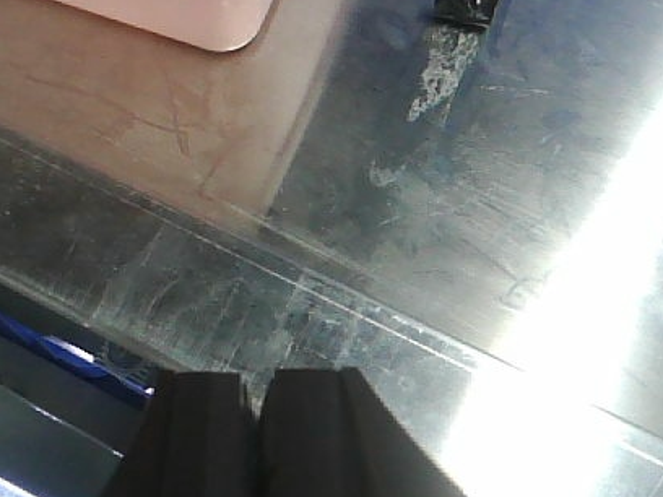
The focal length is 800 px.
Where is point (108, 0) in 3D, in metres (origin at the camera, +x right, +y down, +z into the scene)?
(-0.065, -0.072, 0.225)

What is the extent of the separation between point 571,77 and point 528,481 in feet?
0.388

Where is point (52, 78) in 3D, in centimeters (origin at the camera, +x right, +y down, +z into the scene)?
(-8.1, -5.0, 22.7)

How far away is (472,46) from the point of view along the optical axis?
0.246 m

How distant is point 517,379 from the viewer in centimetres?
20.6

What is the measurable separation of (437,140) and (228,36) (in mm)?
67

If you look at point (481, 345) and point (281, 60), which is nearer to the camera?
point (481, 345)

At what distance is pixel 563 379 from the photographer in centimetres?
20.7

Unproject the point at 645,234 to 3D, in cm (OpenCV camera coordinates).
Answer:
(8.4, -0.4, 22.5)

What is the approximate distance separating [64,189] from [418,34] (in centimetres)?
11.5

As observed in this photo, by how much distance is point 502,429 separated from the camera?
0.656 feet

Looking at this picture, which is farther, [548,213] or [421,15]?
[421,15]

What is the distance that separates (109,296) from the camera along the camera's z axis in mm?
202

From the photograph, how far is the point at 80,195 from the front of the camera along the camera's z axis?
0.697ft

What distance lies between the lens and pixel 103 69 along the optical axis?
23.0 cm

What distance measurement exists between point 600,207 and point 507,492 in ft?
0.270

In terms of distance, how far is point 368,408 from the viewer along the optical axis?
0.102m

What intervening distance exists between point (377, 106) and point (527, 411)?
93 millimetres

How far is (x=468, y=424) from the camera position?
19.9 cm

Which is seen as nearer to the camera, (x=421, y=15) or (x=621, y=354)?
(x=621, y=354)

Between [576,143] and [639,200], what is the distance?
2.3cm
